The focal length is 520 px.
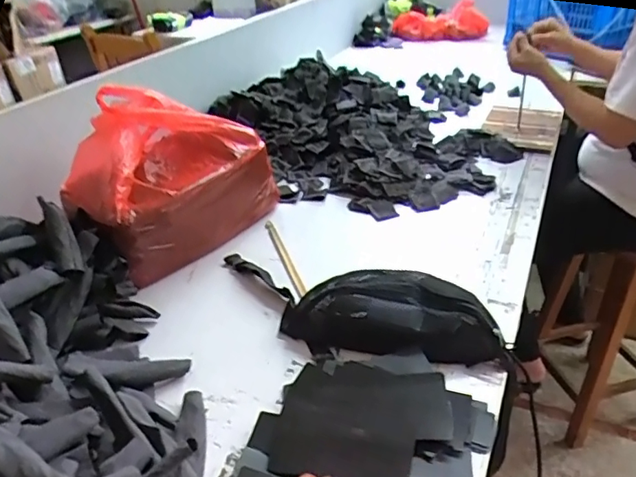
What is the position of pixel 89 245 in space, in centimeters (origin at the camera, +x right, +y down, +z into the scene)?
(-33.3, 1.0, 75.9)

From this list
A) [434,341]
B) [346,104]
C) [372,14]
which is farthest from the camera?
[372,14]

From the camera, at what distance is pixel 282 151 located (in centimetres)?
123.1

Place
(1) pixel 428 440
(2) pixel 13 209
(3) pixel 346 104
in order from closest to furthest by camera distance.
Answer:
(1) pixel 428 440
(2) pixel 13 209
(3) pixel 346 104

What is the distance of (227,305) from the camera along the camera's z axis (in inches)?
32.31

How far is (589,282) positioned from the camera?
74.67 inches

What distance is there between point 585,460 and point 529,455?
0.140 meters

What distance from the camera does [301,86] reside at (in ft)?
4.447

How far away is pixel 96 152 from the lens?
0.848 m

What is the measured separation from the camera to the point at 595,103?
3.150ft

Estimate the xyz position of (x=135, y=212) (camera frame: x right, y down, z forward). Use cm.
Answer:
(-27.1, -3.9, 77.4)

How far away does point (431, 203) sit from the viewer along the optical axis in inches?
40.94

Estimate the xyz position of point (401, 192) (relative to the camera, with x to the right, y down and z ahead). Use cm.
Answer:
(17.0, -9.5, 106.9)

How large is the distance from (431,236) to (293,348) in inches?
15.85

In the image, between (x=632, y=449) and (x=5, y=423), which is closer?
(x=5, y=423)

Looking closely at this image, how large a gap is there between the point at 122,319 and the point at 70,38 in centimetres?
227.8

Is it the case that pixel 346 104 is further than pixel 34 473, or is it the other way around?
pixel 346 104

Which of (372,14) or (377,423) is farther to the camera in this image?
(372,14)

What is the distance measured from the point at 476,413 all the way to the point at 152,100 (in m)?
0.705

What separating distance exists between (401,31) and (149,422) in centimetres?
181.1

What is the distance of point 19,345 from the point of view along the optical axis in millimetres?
613

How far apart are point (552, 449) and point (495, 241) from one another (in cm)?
81.7

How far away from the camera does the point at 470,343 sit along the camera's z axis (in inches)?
26.97
